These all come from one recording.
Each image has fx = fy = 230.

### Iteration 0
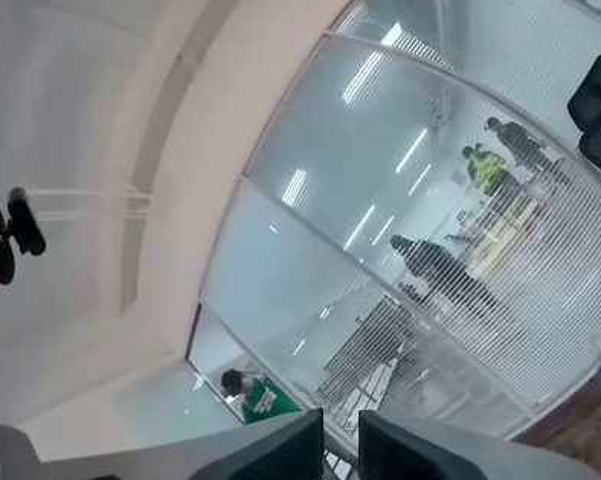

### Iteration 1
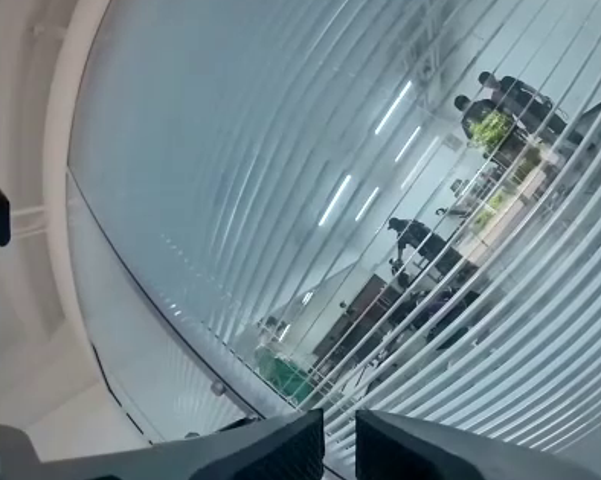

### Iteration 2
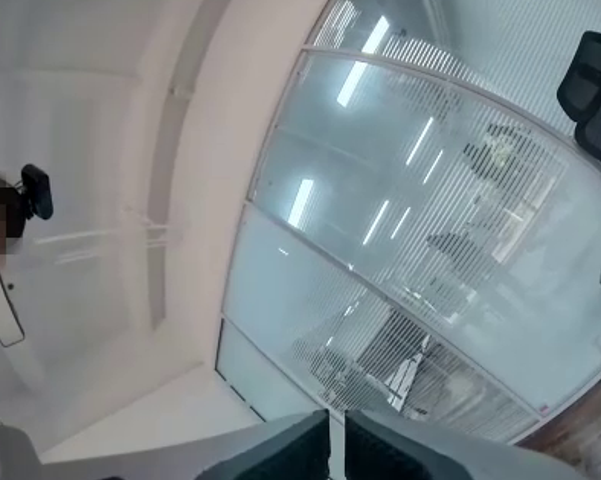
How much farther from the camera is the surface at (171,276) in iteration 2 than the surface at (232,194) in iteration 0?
93.6 centimetres
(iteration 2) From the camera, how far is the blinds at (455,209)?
85.4 centimetres
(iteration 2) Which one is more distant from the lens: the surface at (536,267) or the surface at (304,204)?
the surface at (304,204)
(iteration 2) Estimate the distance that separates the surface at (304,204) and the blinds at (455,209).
78.1 centimetres
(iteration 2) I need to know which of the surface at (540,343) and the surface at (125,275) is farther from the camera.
the surface at (125,275)
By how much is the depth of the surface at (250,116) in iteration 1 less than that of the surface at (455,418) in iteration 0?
44.7 centimetres
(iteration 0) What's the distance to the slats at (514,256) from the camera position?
71.2 centimetres
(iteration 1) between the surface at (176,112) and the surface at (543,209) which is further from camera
the surface at (176,112)
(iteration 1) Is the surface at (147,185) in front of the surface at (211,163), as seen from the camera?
no
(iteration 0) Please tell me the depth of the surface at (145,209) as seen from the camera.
208.7 centimetres
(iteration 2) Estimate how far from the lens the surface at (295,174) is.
135.5 centimetres
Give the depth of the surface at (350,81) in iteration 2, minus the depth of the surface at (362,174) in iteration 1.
84.9 centimetres
